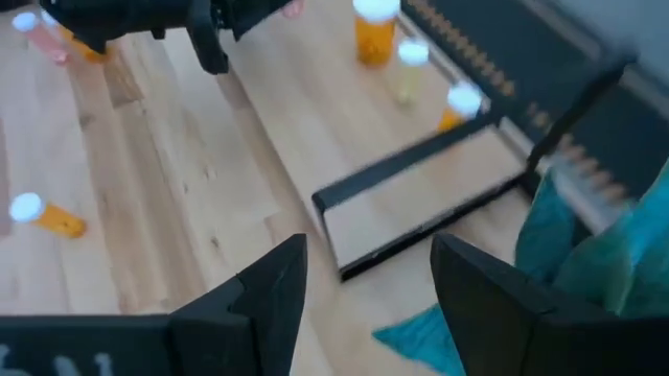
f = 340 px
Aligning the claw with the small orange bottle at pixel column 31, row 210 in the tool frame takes 0.283 meters left and 0.066 meters down.
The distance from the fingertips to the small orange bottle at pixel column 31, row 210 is 0.339 meters.
